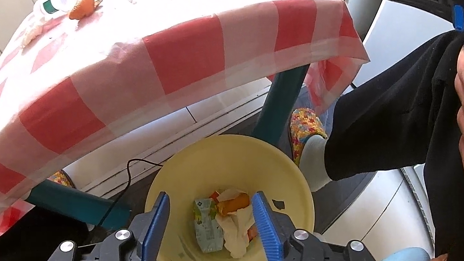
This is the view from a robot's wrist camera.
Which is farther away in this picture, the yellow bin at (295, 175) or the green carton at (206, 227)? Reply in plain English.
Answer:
Measured from the camera, the farther of the yellow bin at (295, 175) and the green carton at (206, 227) is the green carton.
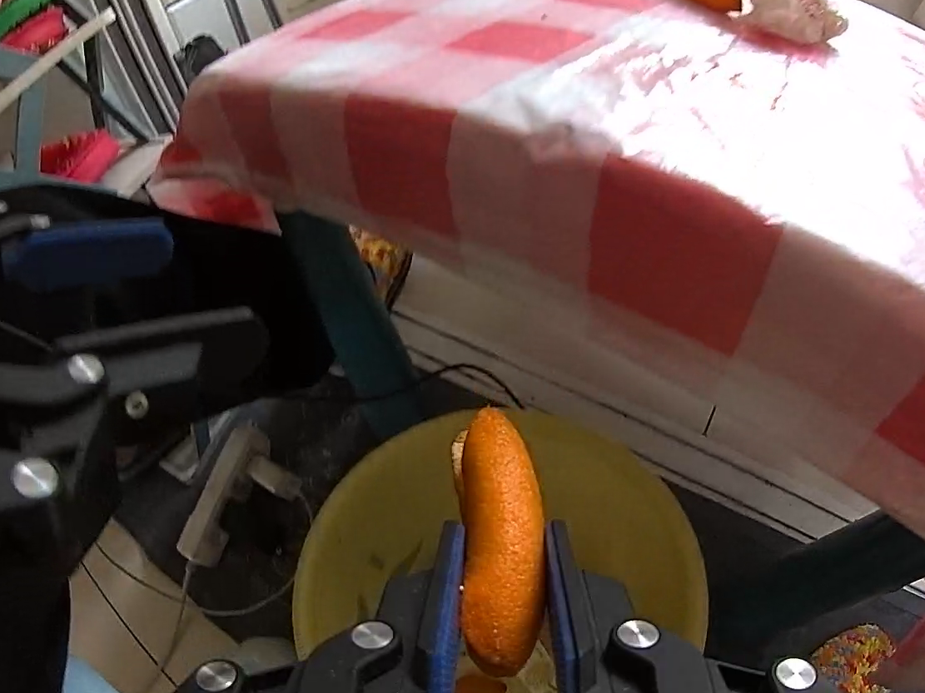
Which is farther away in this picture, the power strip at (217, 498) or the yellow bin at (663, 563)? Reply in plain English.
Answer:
Measured from the camera, the farther of the power strip at (217, 498) and the yellow bin at (663, 563) is the power strip.
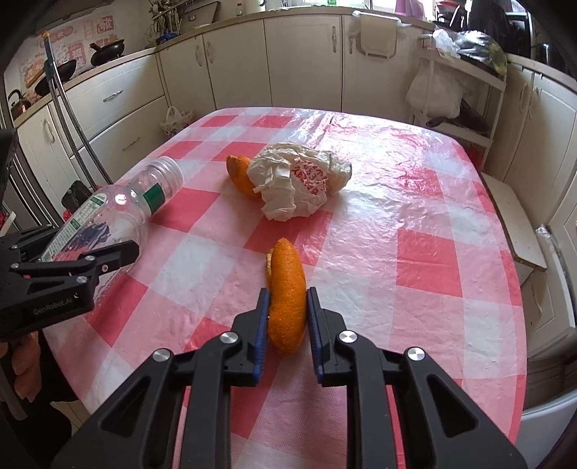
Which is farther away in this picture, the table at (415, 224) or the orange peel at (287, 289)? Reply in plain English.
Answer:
Measured from the camera, the farther of the table at (415, 224) and the orange peel at (287, 289) is the table.
